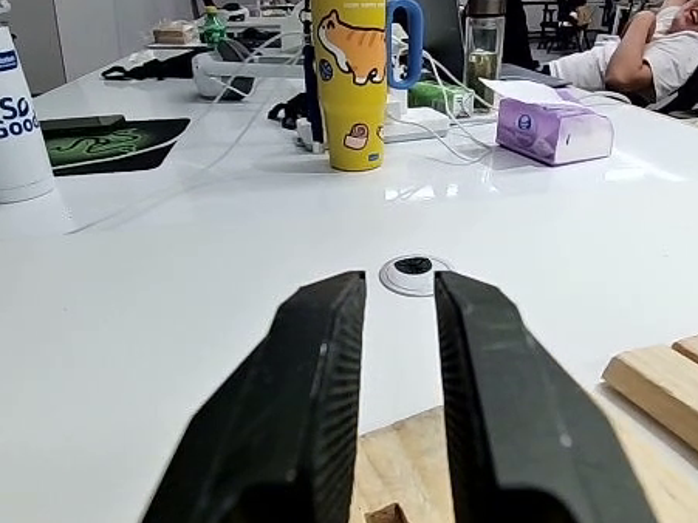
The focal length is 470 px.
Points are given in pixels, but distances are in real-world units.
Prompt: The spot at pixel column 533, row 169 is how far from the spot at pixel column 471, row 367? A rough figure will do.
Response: It comes to 535 millimeters.

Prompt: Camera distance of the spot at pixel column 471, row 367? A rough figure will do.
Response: Somewhere near 65 millimeters.

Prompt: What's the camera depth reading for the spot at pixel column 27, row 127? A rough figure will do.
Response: 511 millimeters or so.

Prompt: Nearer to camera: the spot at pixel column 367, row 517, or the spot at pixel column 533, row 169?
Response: Looks like the spot at pixel column 367, row 517.

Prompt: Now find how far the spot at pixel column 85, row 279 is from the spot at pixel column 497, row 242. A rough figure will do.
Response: ~322 millimeters

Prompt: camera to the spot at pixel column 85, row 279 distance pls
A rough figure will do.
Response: I'd say 371 millimeters.

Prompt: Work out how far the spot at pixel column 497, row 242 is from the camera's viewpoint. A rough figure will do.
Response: I'd estimate 385 millimeters.

